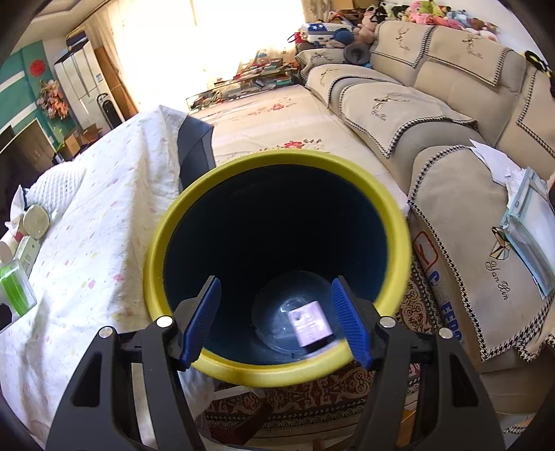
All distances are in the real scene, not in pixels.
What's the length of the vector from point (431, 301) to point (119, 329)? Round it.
37 inches.
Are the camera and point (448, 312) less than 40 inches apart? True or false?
True.
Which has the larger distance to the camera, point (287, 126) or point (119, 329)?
Point (287, 126).
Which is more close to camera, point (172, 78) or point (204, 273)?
Point (204, 273).
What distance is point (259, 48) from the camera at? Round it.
74 inches.
